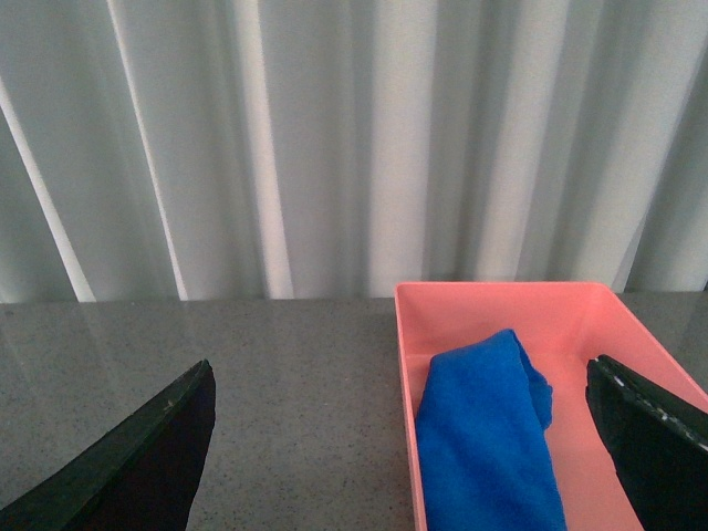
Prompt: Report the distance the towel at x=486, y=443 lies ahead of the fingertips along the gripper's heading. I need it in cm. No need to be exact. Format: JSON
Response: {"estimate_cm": 18}

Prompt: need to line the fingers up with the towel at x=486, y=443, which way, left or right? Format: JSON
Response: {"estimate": "right"}

